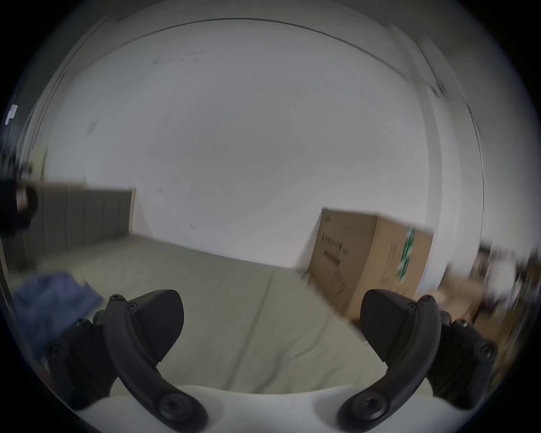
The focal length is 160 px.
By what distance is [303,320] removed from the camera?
56.1 cm

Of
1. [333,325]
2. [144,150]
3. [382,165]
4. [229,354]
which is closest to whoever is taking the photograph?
[229,354]

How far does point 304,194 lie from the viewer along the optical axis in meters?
1.129

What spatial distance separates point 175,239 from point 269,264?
73.8 centimetres

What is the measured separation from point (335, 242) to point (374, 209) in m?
0.628

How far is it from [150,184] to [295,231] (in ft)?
3.887

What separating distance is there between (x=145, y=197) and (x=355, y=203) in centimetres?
167.8

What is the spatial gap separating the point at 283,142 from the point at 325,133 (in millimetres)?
351

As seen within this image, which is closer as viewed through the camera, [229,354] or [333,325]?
[229,354]

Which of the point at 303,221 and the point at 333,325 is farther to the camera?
the point at 303,221

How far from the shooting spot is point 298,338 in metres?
0.447

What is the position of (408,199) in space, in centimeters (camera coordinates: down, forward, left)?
(-17.3, 120.2, -137.2)

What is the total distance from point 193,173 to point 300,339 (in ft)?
3.822

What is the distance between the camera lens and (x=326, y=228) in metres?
1.032

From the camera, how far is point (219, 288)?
670 mm

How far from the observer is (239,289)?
2.332 ft

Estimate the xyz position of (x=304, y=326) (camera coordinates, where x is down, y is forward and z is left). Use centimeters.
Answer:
(42.6, 52.0, -13.2)

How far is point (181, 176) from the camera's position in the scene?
3.420 feet

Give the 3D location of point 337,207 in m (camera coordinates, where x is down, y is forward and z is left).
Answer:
(-0.072, 1.148, -0.511)

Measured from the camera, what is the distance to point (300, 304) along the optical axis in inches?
26.75

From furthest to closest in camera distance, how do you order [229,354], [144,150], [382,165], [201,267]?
[382,165]
[144,150]
[201,267]
[229,354]

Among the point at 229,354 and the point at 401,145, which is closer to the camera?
the point at 229,354

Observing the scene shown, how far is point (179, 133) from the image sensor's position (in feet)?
3.314
